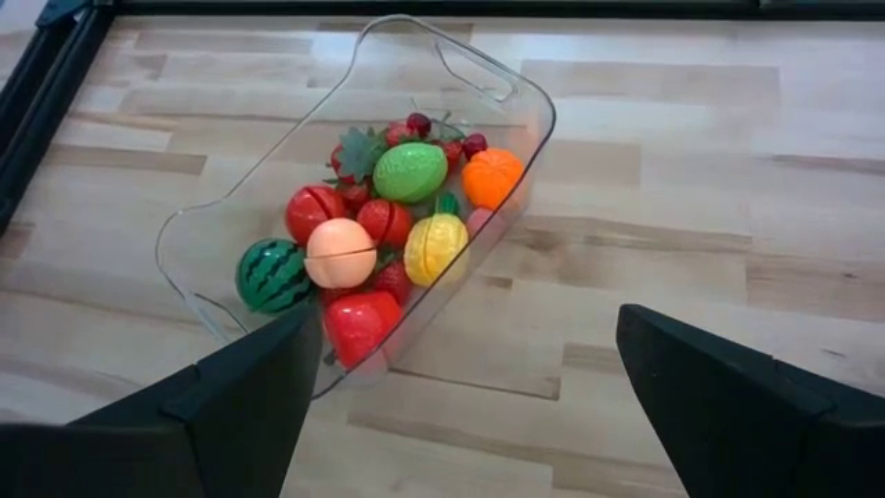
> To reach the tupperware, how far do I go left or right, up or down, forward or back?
3.6 centimeters to the left, 6.2 centimeters up and 38.8 centimeters forward.
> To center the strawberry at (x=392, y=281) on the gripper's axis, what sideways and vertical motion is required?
It's 4.9 centimeters to the left and 9.0 centimeters down in the gripper's frame.
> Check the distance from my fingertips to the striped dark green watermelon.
Around 26.2 centimeters to the striped dark green watermelon.
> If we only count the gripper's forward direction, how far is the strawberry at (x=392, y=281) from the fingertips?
21.9 centimeters along the approach axis.
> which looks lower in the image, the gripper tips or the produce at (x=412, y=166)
In the image, the gripper tips appear lower than the produce at (x=412, y=166).
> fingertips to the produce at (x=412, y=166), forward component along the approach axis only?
25.7 centimeters or so.
